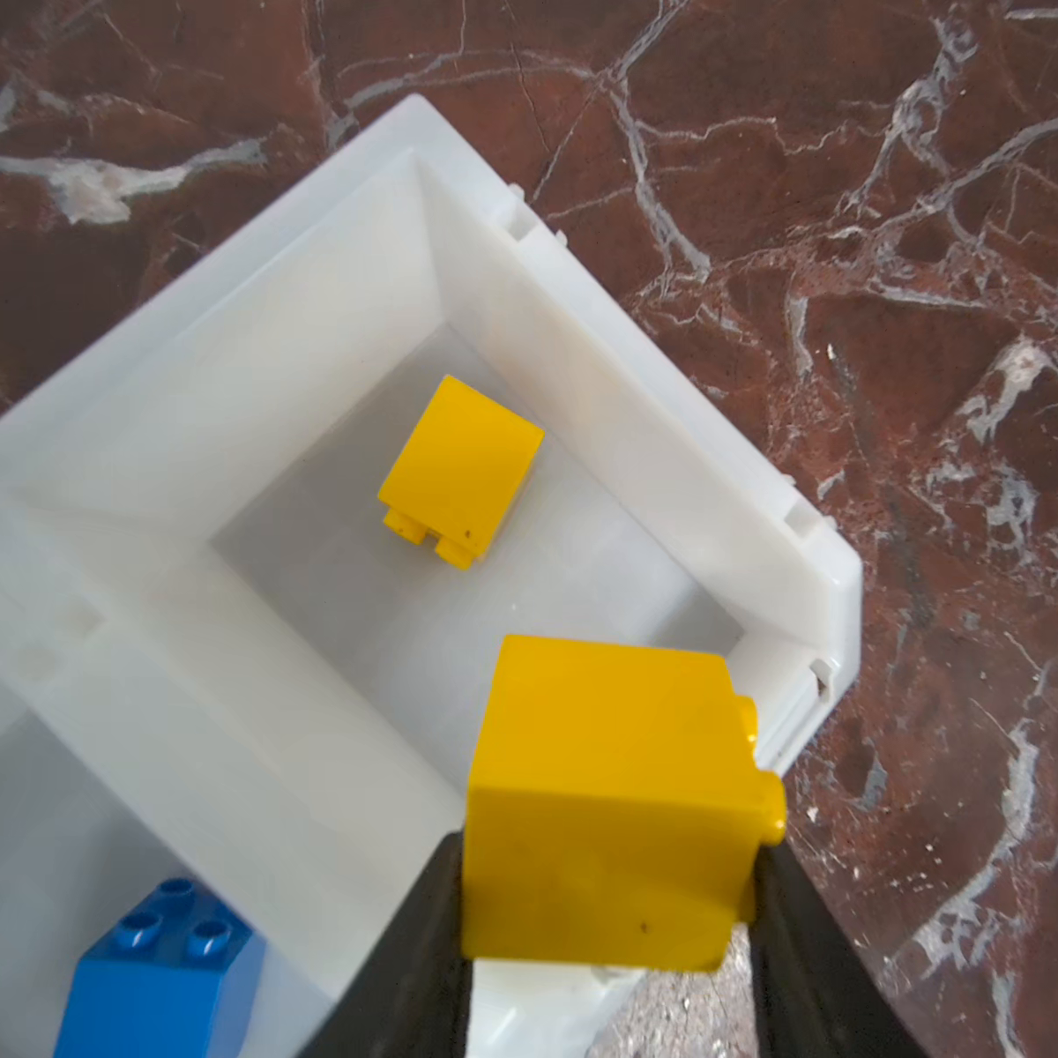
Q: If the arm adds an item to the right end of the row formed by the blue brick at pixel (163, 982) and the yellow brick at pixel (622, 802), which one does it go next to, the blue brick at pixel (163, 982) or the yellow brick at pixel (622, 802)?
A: the yellow brick
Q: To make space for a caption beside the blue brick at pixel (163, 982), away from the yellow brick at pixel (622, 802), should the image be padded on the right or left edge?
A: left
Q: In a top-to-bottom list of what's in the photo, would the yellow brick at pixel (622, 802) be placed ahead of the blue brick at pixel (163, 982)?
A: yes
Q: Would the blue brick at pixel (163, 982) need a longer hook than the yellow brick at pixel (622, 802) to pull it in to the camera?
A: yes
